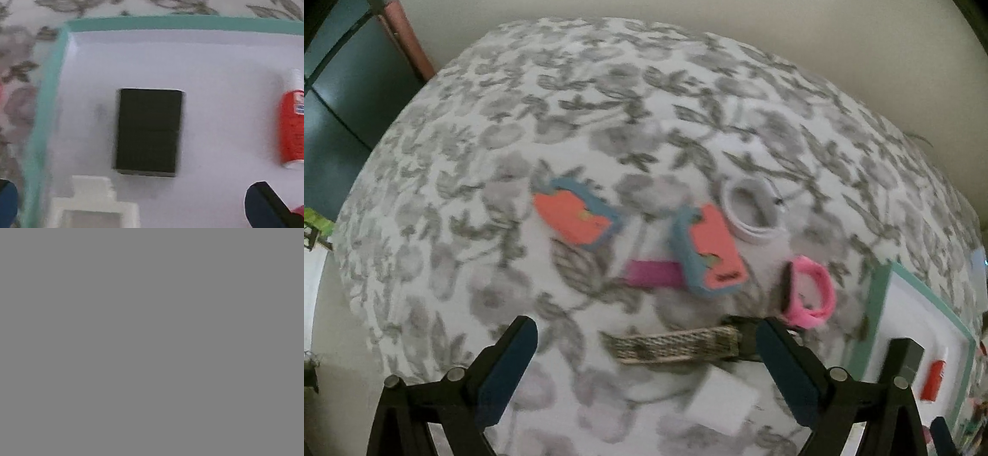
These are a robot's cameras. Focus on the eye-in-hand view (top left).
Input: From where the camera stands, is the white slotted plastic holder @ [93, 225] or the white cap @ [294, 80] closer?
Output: The white slotted plastic holder
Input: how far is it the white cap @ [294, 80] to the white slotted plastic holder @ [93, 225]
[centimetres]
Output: 16.6 centimetres
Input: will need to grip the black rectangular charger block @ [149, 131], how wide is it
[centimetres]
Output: 3.7 centimetres
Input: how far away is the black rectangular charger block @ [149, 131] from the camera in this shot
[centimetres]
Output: 16.0 centimetres
